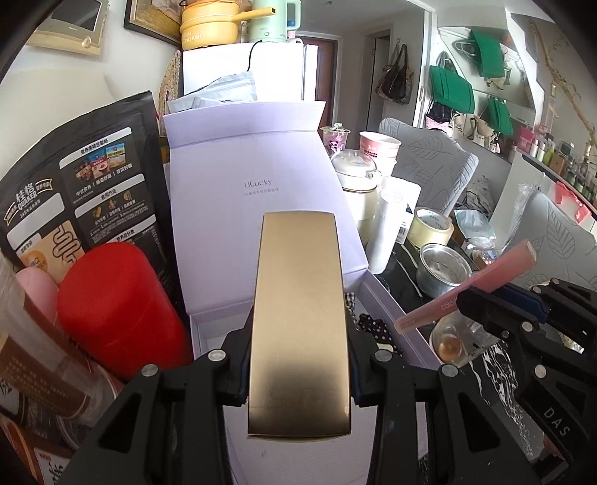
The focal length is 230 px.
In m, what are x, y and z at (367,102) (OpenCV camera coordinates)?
(0.910, -1.937, 2.403)

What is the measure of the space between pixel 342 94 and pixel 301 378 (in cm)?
359.2

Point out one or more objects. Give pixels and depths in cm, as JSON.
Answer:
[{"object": "gold carton", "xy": [300, 328], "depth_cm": 8.0}]

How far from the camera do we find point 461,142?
5.143ft

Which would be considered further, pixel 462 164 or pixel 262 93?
pixel 262 93

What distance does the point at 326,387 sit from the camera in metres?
0.069

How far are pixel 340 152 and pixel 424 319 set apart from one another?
26.5 centimetres

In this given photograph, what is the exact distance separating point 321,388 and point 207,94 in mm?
485

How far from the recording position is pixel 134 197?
0.187 metres

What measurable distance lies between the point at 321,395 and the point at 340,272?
0.049 meters

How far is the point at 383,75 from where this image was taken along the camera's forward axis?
5.341ft

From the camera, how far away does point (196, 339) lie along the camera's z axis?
0.677ft

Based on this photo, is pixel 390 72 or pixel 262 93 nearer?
pixel 262 93

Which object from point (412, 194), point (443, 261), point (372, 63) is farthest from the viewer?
point (372, 63)

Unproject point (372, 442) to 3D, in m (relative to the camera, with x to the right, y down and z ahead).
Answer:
(0.076, 0.192, 0.163)

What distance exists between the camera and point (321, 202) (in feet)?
0.927

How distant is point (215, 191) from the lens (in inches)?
9.97

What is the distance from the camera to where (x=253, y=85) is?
1.177 ft
